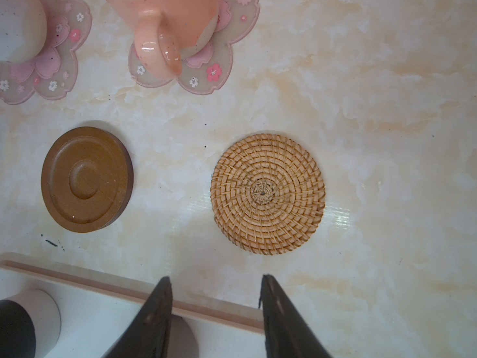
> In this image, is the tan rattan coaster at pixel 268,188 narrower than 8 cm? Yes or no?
No
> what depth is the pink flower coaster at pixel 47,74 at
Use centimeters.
27.0 cm
